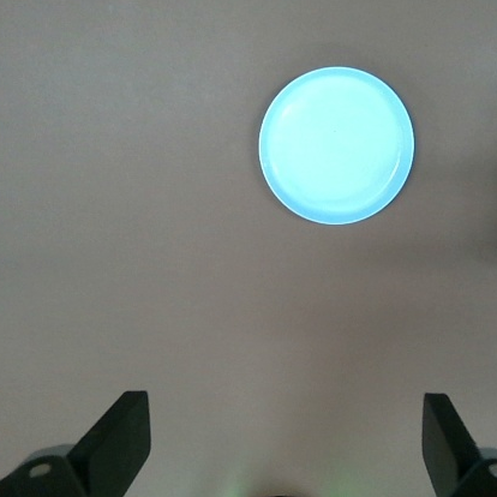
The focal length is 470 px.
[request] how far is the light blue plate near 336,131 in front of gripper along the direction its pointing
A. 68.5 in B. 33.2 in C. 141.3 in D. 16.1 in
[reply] D. 16.1 in
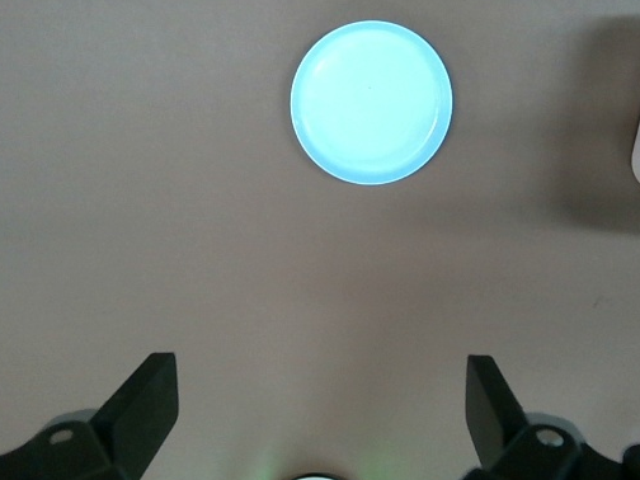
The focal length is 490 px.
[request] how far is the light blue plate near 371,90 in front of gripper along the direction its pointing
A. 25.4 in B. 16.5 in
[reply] B. 16.5 in
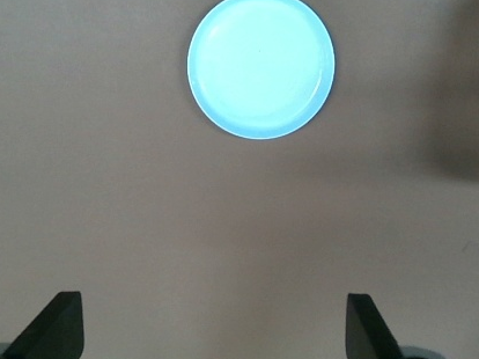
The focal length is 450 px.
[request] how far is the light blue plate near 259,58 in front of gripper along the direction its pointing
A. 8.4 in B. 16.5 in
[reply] B. 16.5 in
